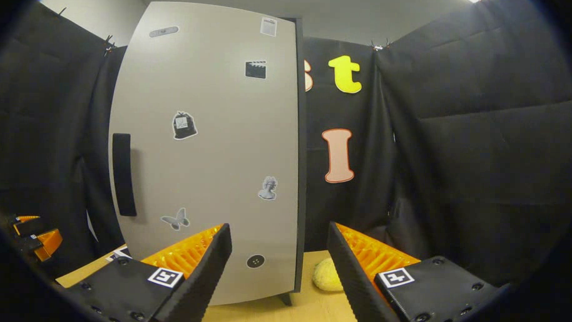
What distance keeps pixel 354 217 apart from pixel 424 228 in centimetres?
40.4

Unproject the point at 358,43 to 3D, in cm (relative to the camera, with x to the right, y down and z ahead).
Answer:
(49.7, -86.8, 104.8)

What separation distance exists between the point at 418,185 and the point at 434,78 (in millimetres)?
571

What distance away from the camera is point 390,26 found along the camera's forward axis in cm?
98.4

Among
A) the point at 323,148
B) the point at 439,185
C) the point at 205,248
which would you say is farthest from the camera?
the point at 323,148

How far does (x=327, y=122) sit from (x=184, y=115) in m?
0.825

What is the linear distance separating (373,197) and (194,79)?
103.4 cm

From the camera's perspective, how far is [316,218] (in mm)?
1008

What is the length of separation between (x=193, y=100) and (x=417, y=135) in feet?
3.042

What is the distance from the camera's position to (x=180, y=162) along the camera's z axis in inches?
11.53

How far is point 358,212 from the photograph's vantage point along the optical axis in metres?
1.027

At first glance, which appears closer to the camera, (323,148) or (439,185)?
(439,185)

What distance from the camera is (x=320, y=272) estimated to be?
1.853ft

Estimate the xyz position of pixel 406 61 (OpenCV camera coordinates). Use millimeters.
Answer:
(656, -580, 802)

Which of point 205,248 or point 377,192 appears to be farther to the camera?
point 377,192

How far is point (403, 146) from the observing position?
907 mm

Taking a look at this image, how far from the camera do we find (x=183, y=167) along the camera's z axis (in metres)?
0.296

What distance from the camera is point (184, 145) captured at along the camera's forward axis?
29.5cm

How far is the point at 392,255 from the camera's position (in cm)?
9.7

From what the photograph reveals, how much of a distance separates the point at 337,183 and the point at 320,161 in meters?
0.164

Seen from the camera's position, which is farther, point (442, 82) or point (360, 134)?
point (360, 134)

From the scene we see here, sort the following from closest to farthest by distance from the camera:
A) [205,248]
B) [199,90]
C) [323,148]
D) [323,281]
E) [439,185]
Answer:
1. [205,248]
2. [199,90]
3. [323,281]
4. [439,185]
5. [323,148]

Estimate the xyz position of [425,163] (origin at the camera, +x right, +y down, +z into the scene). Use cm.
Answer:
(63.7, 3.2, 75.3)
